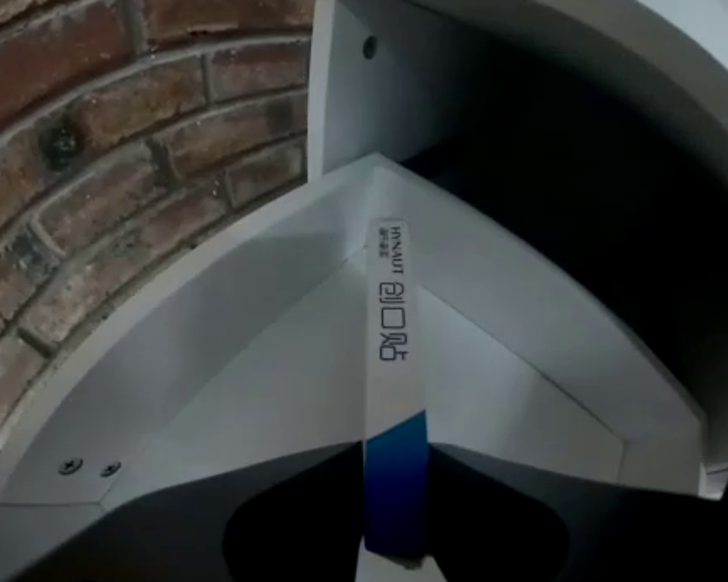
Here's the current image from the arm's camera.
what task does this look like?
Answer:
Moving a small box in or out of a drawer
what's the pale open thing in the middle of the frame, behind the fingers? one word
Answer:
Drawer
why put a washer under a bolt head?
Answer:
It spreads the clamping load and protects the surface underneath.
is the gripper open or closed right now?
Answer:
It's closed on a slim white and blue box.
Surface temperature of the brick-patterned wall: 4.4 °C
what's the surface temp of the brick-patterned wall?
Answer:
The brick-patterned wall is at 4.4 °C.
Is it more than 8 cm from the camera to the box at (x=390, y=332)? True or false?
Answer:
True
